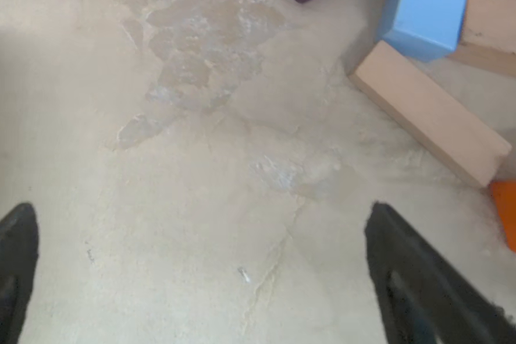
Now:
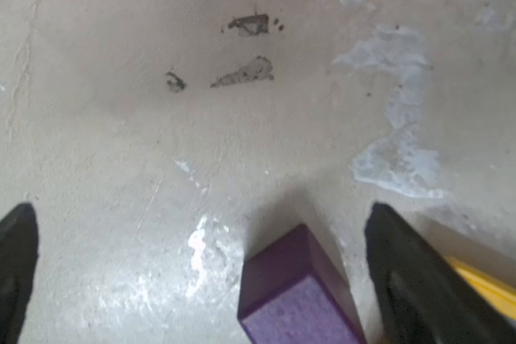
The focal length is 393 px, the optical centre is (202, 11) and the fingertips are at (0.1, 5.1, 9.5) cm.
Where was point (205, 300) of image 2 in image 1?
out of view
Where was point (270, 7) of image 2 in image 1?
[506, 301]
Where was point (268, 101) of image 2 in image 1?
out of view
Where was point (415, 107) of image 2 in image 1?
out of view
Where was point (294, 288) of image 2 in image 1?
out of view
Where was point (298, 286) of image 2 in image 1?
out of view
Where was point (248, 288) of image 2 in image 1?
out of view
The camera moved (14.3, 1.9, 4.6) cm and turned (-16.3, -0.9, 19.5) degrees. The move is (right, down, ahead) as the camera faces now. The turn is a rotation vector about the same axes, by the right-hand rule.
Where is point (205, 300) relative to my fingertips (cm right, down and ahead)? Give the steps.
Same point in image 1: out of view, so can't triangulate
Depth ~ 15.6 cm
Right of the camera ~ 0.1 cm
Down from the camera ~ 10.7 cm
Offset = (right, down, depth) - fingertips = (0.1, 10.7, 15.6) - (0.1, 5.1, 9.5) = (0.0, 5.6, 6.1) cm
Between the fingers? no
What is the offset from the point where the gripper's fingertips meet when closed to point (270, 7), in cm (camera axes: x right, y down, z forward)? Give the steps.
Same point in image 1: (506, 301)
Lens distortion: small
Without the rotation = (506, 301) rotated by (16.3, 0.9, -19.5) degrees = (535, 59)
Shift in x = 535 - 270 = 265 px
Pixels from centre = 535 - 202 = 333 px
Depth = (focal length * move right - pixels from centre * move ahead) / shift = (393 * 14.3 - 333 * 4.6) / 265 = (5619.9 - 1531.8) / 265 = 4088.1 / 265 = 15.4 cm
Right of the camera = (x - centre x) * depth / focal length = (270 - 202) * 15.4 / 393 = 2.7 cm
Down from the camera = (y - centre y) * depth / focal length = (7 - 11) * 15.4 / 393 = -0.2 cm
Offset = (right, down, depth) - fingertips = (2.7, -0.2, 15.4) - (0.1, 5.1, 9.5) = (2.6, -5.3, 5.9) cm
Between the fingers? no
